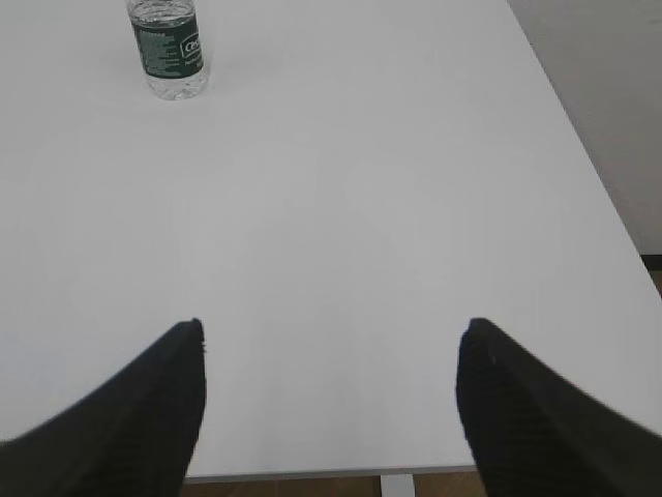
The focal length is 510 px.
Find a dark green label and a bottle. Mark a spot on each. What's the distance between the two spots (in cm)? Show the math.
Dark green label: at (171, 54), depth: about 49.2 cm
Bottle: at (163, 23), depth: about 47.0 cm
Offset across the image: about 2.1 cm
Depth offset = 49.2 - 47.0 = 2.2 cm
Distance = sqrt(offset across the image^2 + depth offset^2) = sqrt(2.1^2 + 2.2^2) = 3.0 cm
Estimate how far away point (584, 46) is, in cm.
78.8
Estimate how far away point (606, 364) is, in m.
0.352
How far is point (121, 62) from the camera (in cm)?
56.8
